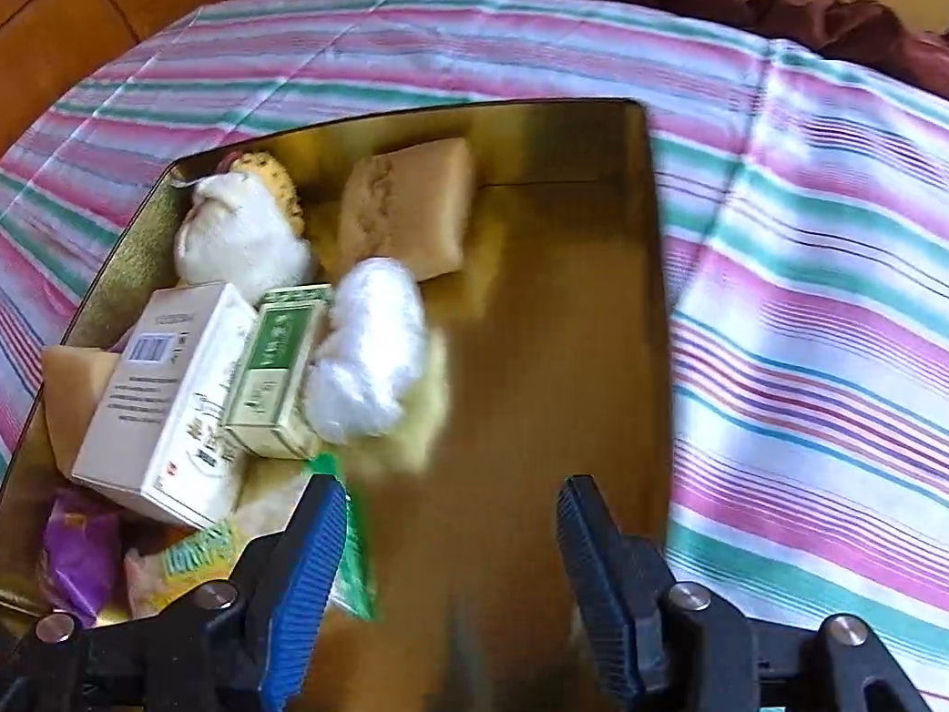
Turn the photo upside down with a half-turn. Is the white wad at column 372, row 360 then to the left or right of the worktop at column 919, row 267?
Answer:
right
Right or left: which direction should I push the white box at column 164, row 396 to close its gap with the photo's centre line?
Answer:
right
